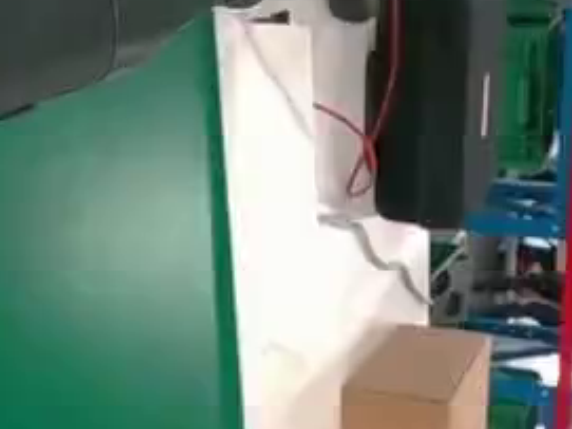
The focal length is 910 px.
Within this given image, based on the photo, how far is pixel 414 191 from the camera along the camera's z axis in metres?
0.971

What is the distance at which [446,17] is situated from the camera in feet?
3.004

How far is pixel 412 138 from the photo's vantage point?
3.136 feet

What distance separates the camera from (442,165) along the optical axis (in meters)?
0.956

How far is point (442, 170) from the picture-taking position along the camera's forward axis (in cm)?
95.7

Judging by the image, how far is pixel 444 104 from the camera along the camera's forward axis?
937 millimetres
